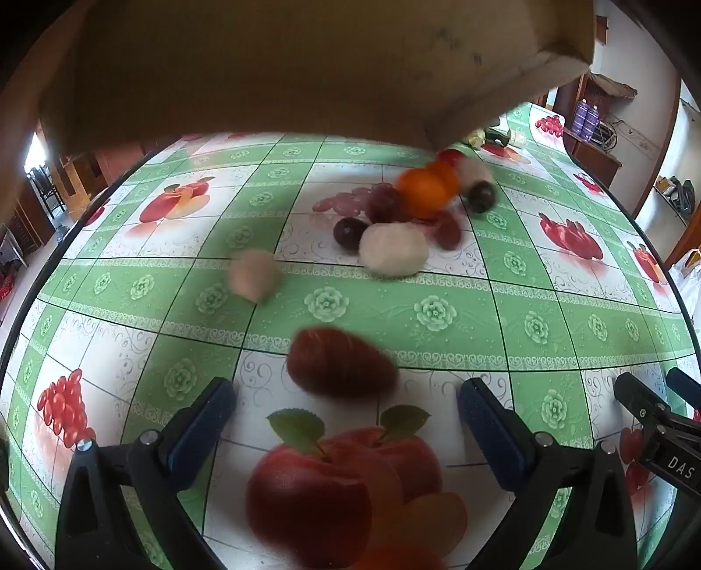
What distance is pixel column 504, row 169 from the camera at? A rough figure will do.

Approximately 0.26m

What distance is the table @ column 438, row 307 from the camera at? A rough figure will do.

Approximately 0.14m

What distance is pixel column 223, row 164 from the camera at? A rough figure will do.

Approximately 0.25m

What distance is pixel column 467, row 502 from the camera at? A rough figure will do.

Approximately 0.08m

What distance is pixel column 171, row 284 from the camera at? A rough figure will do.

Approximately 0.15m

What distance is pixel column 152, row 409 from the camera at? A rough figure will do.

Approximately 0.10m

